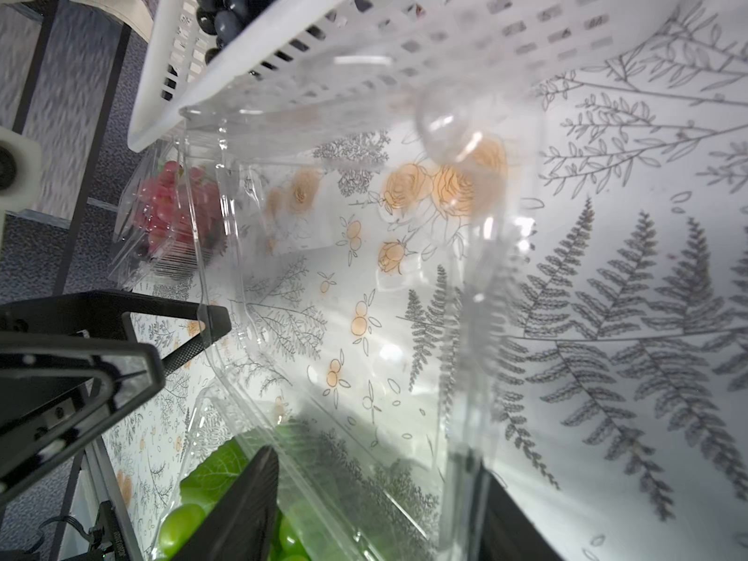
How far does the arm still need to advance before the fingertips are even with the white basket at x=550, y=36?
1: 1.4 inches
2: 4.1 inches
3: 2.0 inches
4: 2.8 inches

4: 2.8 inches

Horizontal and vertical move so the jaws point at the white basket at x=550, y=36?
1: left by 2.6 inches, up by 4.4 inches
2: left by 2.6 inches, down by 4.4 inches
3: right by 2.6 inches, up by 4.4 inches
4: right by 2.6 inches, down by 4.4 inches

3: right by 2.6 inches, up by 4.4 inches

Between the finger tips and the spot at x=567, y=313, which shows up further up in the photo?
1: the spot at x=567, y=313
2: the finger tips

1: the spot at x=567, y=313

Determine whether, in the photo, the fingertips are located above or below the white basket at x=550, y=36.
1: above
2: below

2: below

